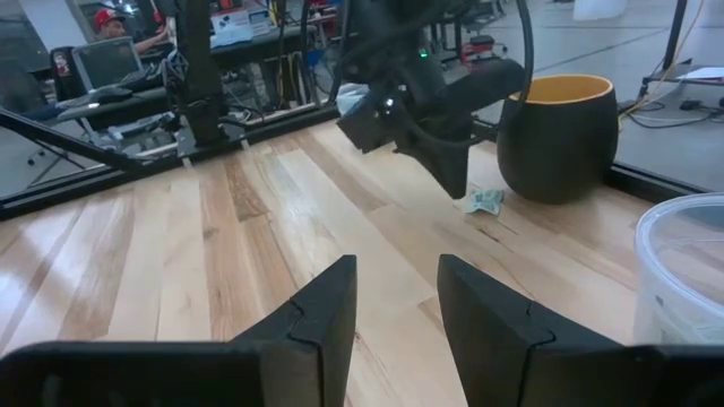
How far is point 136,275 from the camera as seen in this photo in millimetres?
394

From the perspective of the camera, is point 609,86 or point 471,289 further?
point 609,86

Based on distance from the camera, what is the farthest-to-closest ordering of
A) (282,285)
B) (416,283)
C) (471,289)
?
(282,285) → (416,283) → (471,289)

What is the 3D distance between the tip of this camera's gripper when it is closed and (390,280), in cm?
21.1

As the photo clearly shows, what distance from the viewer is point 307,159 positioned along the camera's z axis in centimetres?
58.7

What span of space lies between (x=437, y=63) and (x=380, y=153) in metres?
0.246

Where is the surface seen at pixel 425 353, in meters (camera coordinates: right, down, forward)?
(0.042, 0.100, 0.248)

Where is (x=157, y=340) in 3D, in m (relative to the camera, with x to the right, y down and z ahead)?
(-0.170, 0.112, 0.301)

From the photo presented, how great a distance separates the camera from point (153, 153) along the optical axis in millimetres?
691

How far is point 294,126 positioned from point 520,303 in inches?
27.68

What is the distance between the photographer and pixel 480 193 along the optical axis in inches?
15.64

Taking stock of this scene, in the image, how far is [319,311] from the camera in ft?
0.228

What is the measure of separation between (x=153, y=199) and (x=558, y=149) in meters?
0.554

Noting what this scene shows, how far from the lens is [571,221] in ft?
1.111

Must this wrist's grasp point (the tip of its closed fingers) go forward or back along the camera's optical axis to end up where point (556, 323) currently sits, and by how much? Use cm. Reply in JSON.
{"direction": "back", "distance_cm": 4.4}

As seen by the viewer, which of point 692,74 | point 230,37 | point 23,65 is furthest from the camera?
point 23,65

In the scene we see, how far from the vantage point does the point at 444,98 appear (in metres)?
0.291

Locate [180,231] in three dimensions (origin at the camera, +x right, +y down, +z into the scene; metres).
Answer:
(-0.231, 0.032, 0.462)

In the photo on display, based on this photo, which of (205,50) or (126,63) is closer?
(205,50)

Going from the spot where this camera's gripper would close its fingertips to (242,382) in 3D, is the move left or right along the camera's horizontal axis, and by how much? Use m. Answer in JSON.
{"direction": "left", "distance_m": 0.022}

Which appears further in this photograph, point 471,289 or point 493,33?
point 493,33

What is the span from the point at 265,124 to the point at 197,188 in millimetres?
225

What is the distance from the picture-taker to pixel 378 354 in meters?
0.254

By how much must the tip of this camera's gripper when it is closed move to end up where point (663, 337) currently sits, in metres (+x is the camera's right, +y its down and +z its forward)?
(0.141, 0.048, 0.074)

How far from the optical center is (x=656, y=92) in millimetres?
2568

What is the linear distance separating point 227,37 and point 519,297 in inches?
55.82

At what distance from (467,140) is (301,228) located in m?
0.202
